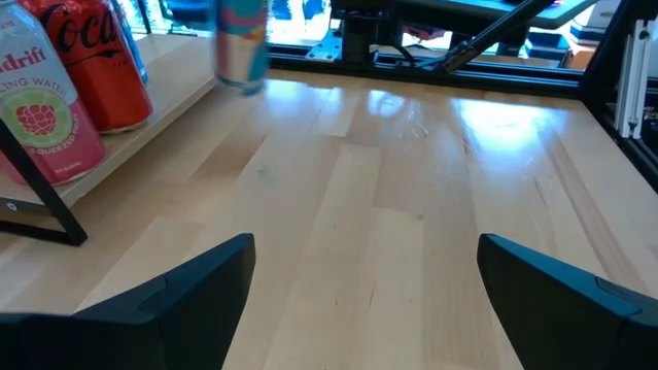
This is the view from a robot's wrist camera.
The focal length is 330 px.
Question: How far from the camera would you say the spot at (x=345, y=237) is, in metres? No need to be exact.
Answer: 0.28 metres

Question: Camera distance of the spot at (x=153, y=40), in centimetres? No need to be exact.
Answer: 53 centimetres

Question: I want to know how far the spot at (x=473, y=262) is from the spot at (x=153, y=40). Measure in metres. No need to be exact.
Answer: 0.56 metres

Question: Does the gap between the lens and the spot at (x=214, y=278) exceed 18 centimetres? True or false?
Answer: false

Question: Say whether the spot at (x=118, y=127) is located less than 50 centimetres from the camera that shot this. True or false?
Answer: true

